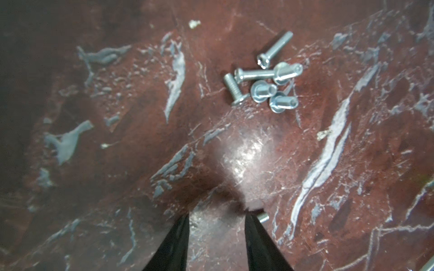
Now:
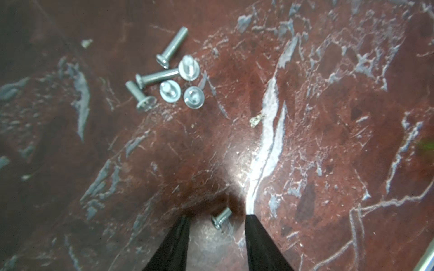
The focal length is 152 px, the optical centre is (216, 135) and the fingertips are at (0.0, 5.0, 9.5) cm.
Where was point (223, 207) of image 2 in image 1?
[274, 207]
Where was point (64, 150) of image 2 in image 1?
[147, 126]
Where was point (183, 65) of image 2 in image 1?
[286, 70]
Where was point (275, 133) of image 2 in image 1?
[334, 150]
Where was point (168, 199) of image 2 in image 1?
[229, 191]
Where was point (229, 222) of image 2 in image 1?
[275, 222]
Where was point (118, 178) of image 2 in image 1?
[190, 163]
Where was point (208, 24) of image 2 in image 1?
[308, 33]
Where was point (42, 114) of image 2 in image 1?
[135, 86]
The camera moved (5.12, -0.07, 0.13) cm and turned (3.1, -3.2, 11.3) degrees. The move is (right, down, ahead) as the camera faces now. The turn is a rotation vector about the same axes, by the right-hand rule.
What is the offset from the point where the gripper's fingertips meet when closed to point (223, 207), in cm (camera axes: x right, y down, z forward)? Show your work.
In image 1: (274, 207)
Lens distortion: small
Without the rotation = (274, 207) rotated by (-3.1, 3.2, -11.3) degrees = (300, 205)
Shift in x = 300 - 223 = 77 px
Pixels from centre = 300 - 216 = 84 px
Depth = (focal length * move right - pixels from centre * move ahead) / shift = (152 * 5.12 - 84 * 0.13) / 77 = (778.24 - 10.92) / 77 = 767.32 / 77 = 10.0 cm
Right of the camera ≈ 0.5 cm
Down from the camera ≈ 4.4 cm
From the fingertips = (right, down, depth) - fingertips = (0.5, 4.4, 10.0) - (0.0, 5.0, 9.5) = (0.5, -0.6, 0.5) cm
Would closing now pinch that exact spot? maybe
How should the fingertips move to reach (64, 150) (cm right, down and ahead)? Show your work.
In image 1: (147, 126)
Lens distortion: small
Without the rotation = (147, 126) rotated by (-3.1, 3.2, -11.3) degrees = (157, 147)
Shift in x = 157 - 64 = 93 px
Pixels from centre = 157 - 216 = -59 px
Depth = (focal length * move right - pixels from centre * move ahead) / shift = (152 * 5.12 - (-59) * 0.13) / 93 = (778.24 - (-7.67)) / 93 = 785.91 / 93 = 8.5 cm
Right of the camera = (x - centre x) * depth / focal length = (64 - 216) * 8.5 / 152 = -8.5 cm
Down from the camera = (y - centre y) * depth / focal length = (150 - 135) * 8.5 / 152 = 0.8 cm
From the fingertips = (right, down, depth) - fingertips = (-8.5, 0.8, 8.5) - (0.0, 5.0, 9.5) = (-8.5, -4.2, -1.0) cm
Would closing now pinch that exact spot? no
